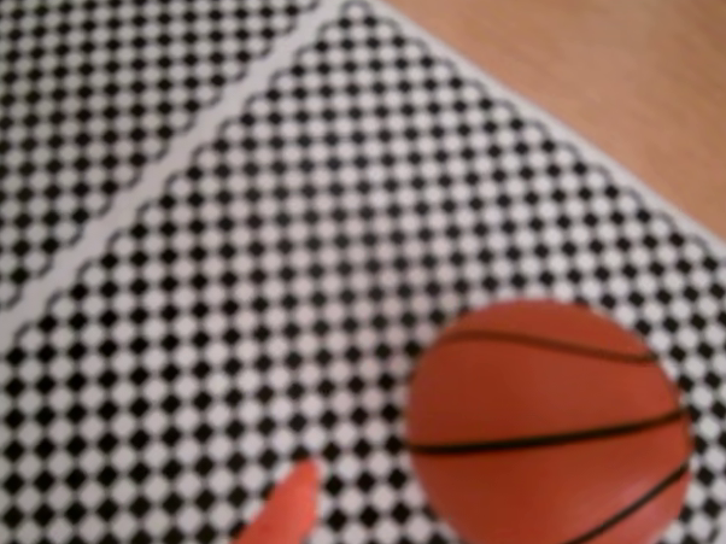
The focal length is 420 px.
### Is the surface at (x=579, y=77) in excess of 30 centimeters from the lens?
no

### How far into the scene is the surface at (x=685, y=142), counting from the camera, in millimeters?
approx. 154 millimeters

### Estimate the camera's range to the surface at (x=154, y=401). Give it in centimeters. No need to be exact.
approx. 13 centimeters

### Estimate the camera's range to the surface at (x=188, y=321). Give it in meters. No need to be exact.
approx. 0.14 meters

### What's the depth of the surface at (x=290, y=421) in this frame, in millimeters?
approx. 131 millimeters

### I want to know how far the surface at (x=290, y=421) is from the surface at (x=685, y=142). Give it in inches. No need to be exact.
approx. 7 inches

